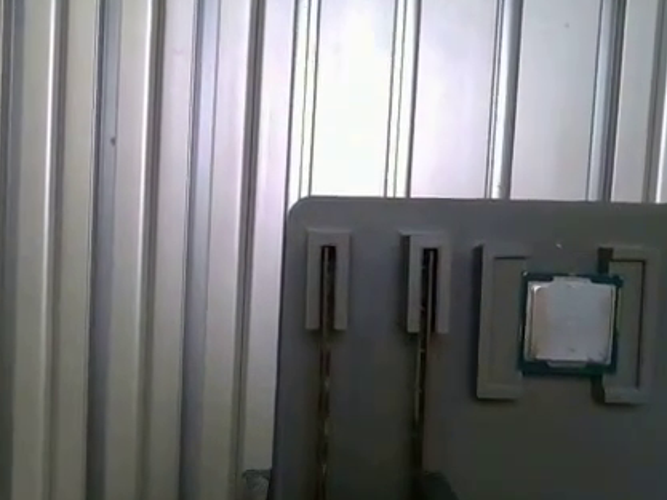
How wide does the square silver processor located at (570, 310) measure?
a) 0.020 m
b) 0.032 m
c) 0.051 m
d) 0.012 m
b
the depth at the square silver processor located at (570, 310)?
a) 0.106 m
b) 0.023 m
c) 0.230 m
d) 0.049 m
c
